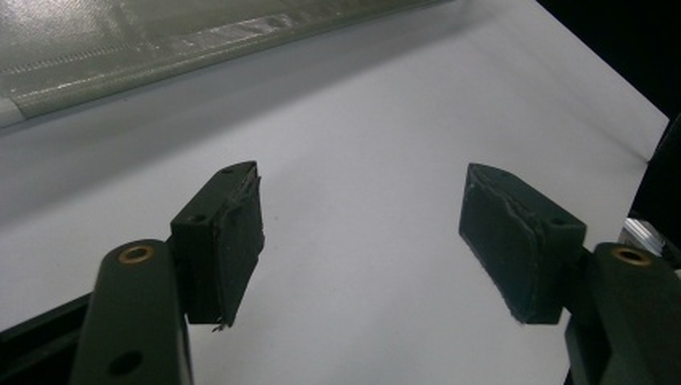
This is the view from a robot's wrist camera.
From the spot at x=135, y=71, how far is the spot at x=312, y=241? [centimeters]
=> ~13.4 centimeters
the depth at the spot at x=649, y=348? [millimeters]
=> ~49 millimeters
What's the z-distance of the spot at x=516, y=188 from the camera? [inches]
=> ~3.5 inches
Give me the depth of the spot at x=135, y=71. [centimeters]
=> ~18.9 centimeters
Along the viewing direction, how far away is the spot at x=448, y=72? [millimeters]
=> ~313 millimeters
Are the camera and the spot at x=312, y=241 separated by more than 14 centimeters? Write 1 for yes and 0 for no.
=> 1
